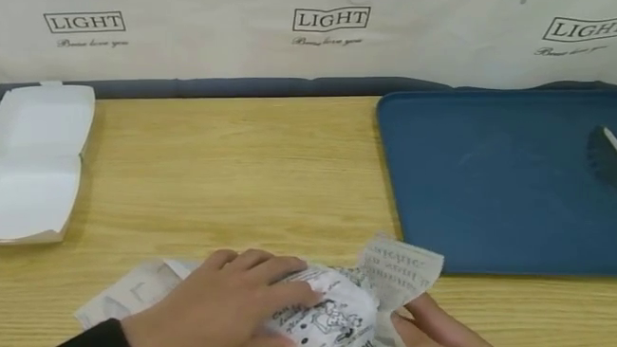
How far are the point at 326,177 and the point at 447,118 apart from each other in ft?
0.582

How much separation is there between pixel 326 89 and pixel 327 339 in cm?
38.0

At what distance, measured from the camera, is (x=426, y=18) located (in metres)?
0.577

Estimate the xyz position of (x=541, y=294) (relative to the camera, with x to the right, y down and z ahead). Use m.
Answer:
(0.218, 0.126, 0.510)

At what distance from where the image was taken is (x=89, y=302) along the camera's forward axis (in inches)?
17.82

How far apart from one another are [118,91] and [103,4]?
14.3cm

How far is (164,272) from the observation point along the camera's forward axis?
47.1 cm

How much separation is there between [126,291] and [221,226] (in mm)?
122

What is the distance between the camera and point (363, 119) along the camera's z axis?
0.629 meters

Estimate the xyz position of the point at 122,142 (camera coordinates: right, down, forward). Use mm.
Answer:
(-234, -42, 570)

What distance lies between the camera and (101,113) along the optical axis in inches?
23.58

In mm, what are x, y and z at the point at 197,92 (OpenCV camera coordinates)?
(-153, -125, 638)

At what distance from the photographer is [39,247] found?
483 millimetres

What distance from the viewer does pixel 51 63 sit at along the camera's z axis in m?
0.558

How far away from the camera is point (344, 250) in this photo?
1.677ft

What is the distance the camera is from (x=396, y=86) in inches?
26.41
